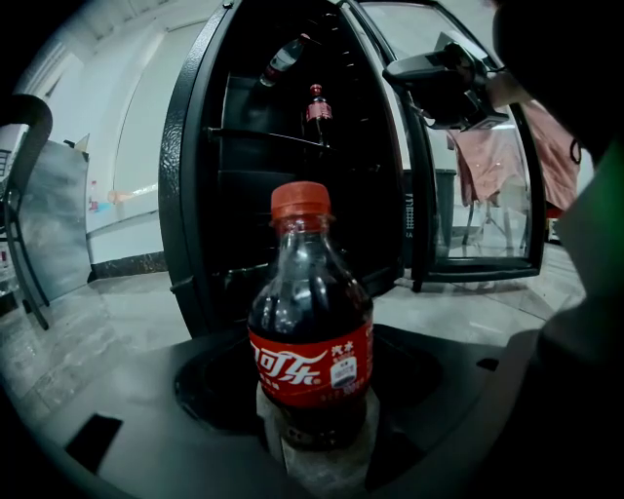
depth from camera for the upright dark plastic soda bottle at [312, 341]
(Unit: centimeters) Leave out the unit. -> 7.6
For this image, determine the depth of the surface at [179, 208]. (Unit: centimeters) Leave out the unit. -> 9.0
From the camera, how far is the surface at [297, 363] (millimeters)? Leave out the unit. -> 77
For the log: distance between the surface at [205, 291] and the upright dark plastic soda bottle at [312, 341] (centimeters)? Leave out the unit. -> 9.6
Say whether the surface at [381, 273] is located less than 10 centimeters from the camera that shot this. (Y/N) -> N
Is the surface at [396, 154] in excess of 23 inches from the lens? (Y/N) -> N
